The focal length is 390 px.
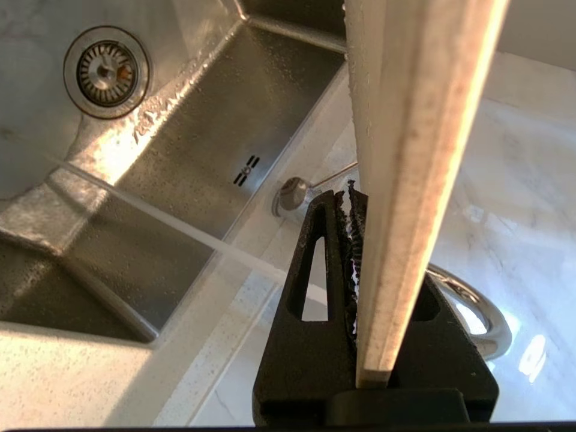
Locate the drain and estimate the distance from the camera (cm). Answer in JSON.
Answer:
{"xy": [107, 71], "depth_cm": 51.2}

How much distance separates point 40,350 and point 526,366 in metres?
0.518

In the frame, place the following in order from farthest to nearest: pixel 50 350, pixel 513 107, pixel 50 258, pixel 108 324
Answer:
pixel 513 107, pixel 50 258, pixel 108 324, pixel 50 350

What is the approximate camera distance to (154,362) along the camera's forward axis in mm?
477

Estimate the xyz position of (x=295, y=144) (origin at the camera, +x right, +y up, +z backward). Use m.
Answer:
(0.010, 0.101, -0.547)

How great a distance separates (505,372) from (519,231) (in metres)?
0.191

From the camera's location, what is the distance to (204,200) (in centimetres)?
54.8

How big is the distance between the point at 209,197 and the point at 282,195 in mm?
108

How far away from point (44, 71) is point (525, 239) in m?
0.639

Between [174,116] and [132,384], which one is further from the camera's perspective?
[174,116]

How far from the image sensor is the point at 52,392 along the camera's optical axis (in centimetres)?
36.1

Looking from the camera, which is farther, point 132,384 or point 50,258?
point 50,258

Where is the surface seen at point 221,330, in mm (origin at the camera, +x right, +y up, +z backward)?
(-95, -164, -559)

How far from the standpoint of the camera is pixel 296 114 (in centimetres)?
56.6

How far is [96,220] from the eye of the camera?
22.48 inches

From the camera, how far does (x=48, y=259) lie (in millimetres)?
539

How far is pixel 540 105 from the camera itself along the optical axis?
584mm

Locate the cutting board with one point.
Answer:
(408, 180)

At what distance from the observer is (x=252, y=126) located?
1.884 ft
